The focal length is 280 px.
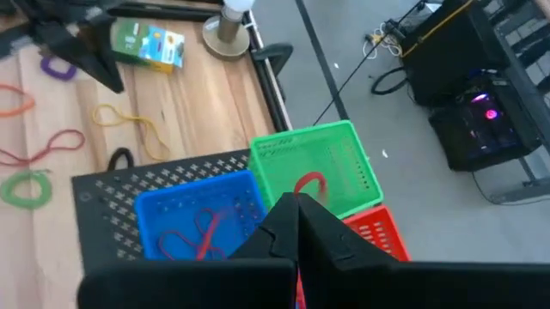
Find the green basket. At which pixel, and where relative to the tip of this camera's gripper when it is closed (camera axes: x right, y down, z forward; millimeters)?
(322, 167), offset (61, -2, 291)

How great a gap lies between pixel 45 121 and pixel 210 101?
0.25 metres

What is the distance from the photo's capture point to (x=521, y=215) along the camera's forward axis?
7.284 ft

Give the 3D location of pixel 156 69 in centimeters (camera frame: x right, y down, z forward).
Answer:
(-20.5, -15.5, 49.2)

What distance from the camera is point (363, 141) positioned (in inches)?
72.21

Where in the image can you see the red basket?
[377, 236]

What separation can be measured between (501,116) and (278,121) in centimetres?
202.2

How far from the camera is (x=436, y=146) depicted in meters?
2.13

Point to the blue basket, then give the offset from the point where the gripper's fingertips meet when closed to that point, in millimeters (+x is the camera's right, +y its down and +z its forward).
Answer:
[202, 218], offset (-87, 49, 193)

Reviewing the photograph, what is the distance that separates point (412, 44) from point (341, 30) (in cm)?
58.4

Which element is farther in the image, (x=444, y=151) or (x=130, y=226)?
(x=444, y=151)

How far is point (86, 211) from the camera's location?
10.43 inches

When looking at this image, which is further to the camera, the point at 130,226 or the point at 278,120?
the point at 278,120

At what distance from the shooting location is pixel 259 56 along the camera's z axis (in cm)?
57.6

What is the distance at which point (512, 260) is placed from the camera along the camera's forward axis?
6.500ft

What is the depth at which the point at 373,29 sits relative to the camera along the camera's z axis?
2407mm

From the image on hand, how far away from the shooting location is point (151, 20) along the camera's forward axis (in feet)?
1.74

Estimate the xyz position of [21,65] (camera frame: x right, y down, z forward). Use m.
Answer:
(-0.374, -0.135, 0.411)

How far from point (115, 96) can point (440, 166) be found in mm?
2203

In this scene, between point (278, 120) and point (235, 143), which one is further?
point (278, 120)
